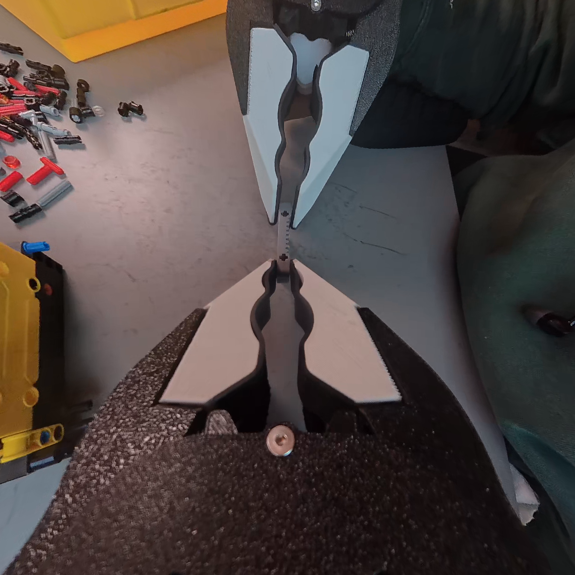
From the viewpoint of this photo, the yellow bin at 124,25 is 21cm away.
Of the grey table at 161,217 and the surface at 493,498, the shallower in depth is the surface at 493,498.
In this image, the depth of the surface at 113,168 is roughly 18cm.
